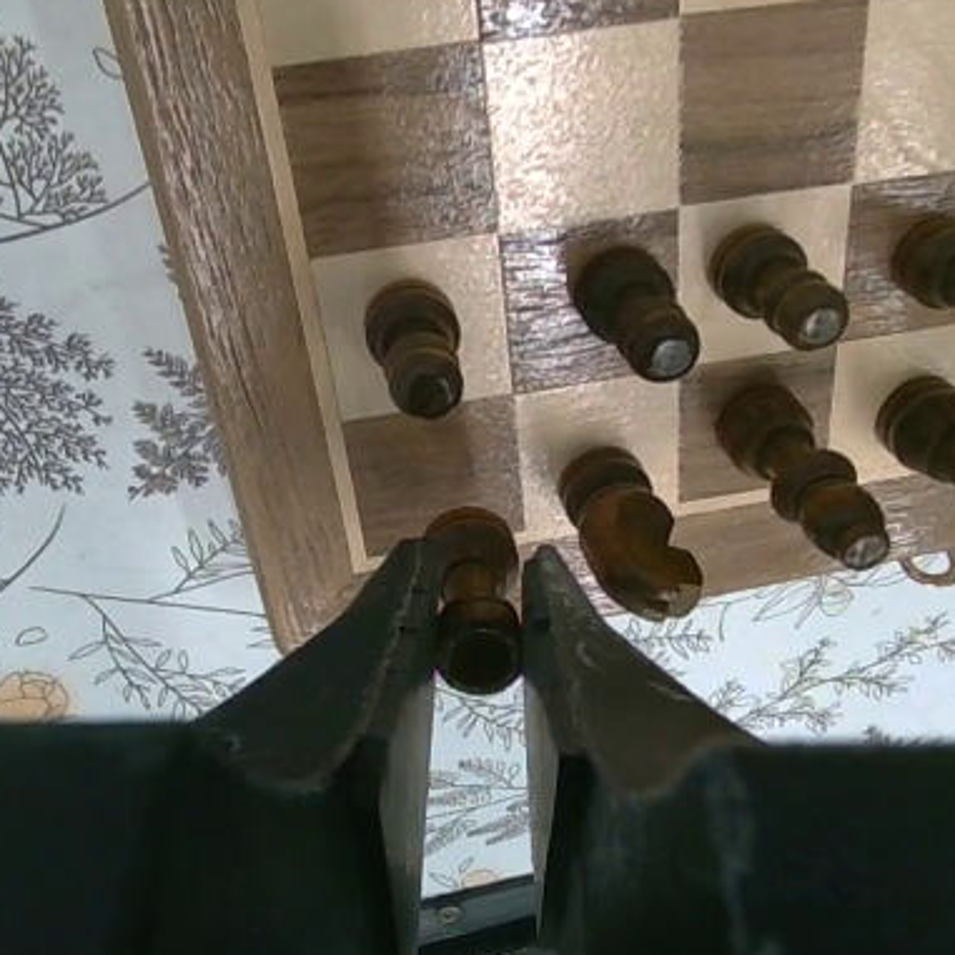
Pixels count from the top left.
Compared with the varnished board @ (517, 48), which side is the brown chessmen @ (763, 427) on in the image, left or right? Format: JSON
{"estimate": "right"}
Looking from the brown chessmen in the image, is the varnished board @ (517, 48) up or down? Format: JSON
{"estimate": "up"}
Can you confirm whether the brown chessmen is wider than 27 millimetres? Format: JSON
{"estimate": false}
